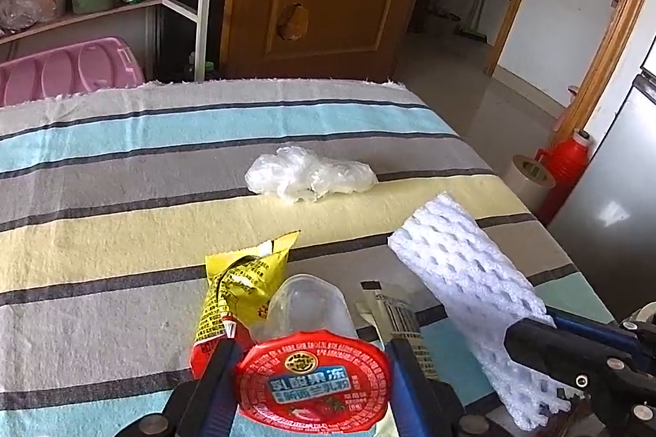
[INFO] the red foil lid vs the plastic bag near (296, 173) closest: The red foil lid
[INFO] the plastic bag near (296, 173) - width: 2.6 centimeters
